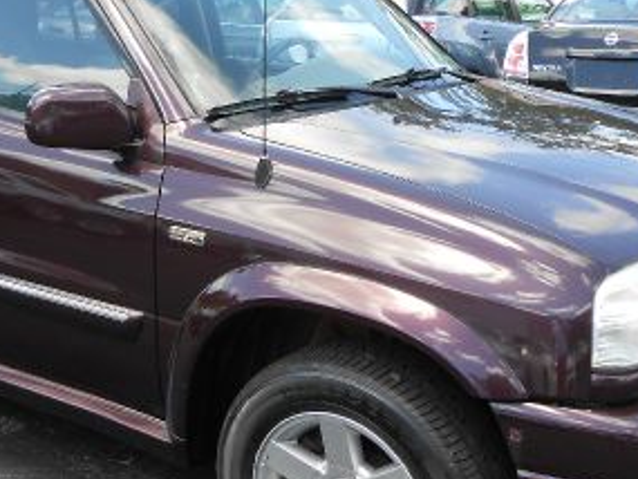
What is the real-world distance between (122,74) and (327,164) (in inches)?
28.8

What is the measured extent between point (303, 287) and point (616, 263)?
2.36ft

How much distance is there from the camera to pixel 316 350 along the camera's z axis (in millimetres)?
2921

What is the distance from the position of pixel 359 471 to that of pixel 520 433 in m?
0.46

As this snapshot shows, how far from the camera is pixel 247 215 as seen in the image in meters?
2.94

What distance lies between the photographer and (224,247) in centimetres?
296

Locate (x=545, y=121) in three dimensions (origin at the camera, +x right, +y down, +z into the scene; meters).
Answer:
(0.68, -0.36, 3.58)

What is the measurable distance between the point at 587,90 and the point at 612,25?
561 millimetres

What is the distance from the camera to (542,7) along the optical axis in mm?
12846

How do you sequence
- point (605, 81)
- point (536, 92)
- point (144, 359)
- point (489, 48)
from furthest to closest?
point (489, 48)
point (605, 81)
point (536, 92)
point (144, 359)

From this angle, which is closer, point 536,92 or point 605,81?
point 536,92

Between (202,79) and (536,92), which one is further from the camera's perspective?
(536,92)

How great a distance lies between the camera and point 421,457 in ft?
8.88

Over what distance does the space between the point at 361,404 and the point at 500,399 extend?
1.11 feet

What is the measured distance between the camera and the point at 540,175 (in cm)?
300

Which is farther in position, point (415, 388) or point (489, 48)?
point (489, 48)

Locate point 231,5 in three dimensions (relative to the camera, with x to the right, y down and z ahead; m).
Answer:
(-0.28, -0.76, 3.71)

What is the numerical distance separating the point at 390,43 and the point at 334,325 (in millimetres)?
1452

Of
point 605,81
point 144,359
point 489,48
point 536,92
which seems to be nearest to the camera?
point 144,359

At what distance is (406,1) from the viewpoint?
447 inches

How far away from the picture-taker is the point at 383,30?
415 cm

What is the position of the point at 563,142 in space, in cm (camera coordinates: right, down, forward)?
(69, -28, 335)

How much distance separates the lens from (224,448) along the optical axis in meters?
3.05
